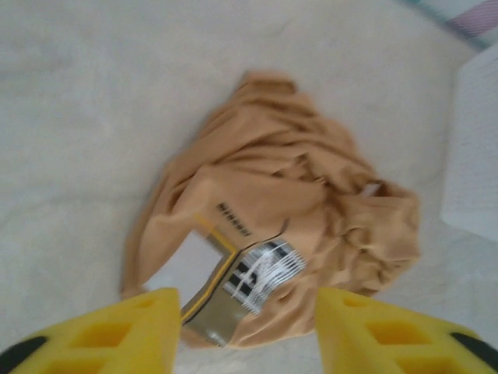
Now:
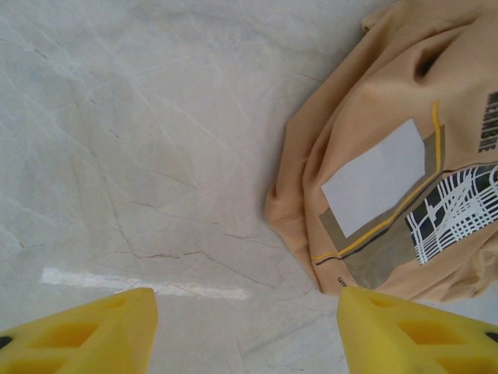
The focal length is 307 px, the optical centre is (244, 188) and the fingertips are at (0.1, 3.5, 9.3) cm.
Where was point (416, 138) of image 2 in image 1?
[200, 240]
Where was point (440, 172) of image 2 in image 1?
[237, 251]
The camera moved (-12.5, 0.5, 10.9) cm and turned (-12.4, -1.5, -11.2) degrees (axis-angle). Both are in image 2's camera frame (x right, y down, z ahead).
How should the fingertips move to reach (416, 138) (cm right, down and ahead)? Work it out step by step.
In image 1: (200, 240)
Lens distortion: small
Corrected for the turn = (200, 240) rotated by (12.4, 1.5, 11.2) degrees = (206, 165)
Disparity in x = 206 − 416 = -210 px
Pixels from centre = 206 − 244 = -38 px
Depth = (focal length × move right − pixels from centre × move ahead) ÷ disparity = (307 × (-12.5) − (-38) × 10.9) ÷ (-210) = (-3837.5 − (-414.2)) ÷ (-210) = -3423.3 ÷ (-210) = 16.3 cm
Right of the camera ≈ 9.3 cm
Down from the camera ≈ -2.7 cm
From the fingertips = (right, down, depth) − fingertips = (9.3, -2.7, 16.3) − (0.1, 3.5, 9.3) = (9.2, -6.2, 7.0) cm
If I closed now, would that point be between the fingertips? no
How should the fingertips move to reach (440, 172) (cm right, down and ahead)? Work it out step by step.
In image 1: (237, 251)
Lens distortion: small
Corrected for the turn = (237, 251) rotated by (12.4, 1.5, 11.2) degrees = (240, 182)
Disparity in x = 240 − 440 = -200 px
Pixels from centre = 240 − 244 = -4 px
Depth = (focal length × move right − pixels from centre × move ahead) ÷ disparity = (307 × (-12.5) − (-4) × 10.9) ÷ (-200) = (-3837.5 − (-43.6)) ÷ (-200) = -3793.9 ÷ (-200) = 19.0 cm
Right of the camera ≈ 12.3 cm
Down from the camera ≈ -1.0 cm
From the fingertips = (right, down, depth) − fingertips = (12.3, -1.0, 19.0) − (0.1, 3.5, 9.3) = (12.2, -4.5, 9.7) cm
If I closed now, would that point be between the fingertips? no
